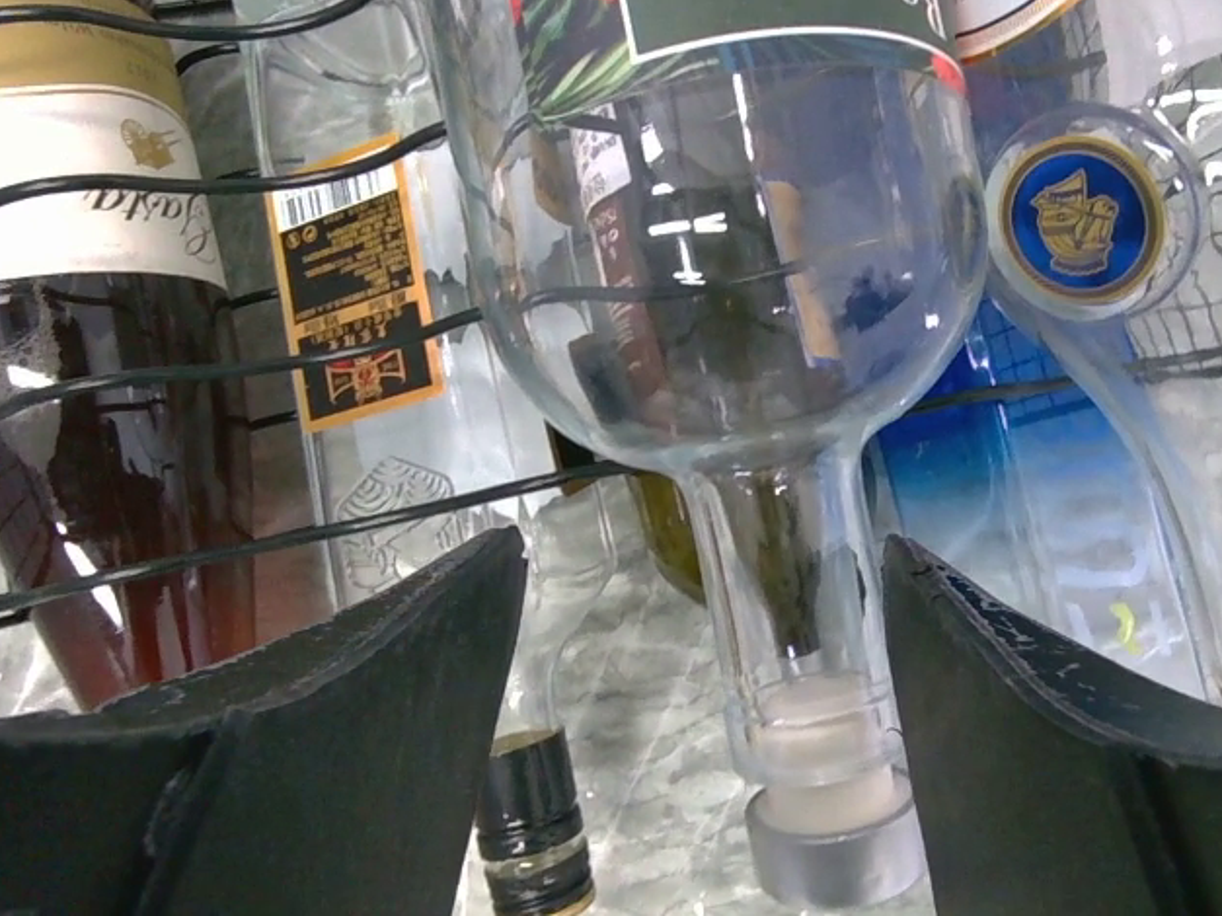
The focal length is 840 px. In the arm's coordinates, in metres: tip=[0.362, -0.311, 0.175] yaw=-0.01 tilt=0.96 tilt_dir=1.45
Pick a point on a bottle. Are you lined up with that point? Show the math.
Bottle: at (69, 291)
Spot straight below the gripper: (701, 552)
Error right in the image: about -0.156 m
Error up in the image: about 0.061 m
Image right, in the arm's axes = (cos(yaw), sin(yaw)) = (cos(-0.01), sin(-0.01)) = (1.000, -0.010)
Image up, in the arm's axes = (-sin(yaw), cos(yaw)) = (0.010, 1.000)
Move = error right * image right + error up * image up = -0.156 * (1.000, -0.010) + 0.061 * (0.010, 1.000) = (-0.155, 0.063) m
New position = tip + move = (0.362, -0.311) + (-0.155, 0.063) = (0.207, -0.248) m
Length of the move = sqrt((-0.155)^2 + 0.063^2) = 0.167 m
Lined up (within 0.02 m)? 0.167 >= 0.02, so no
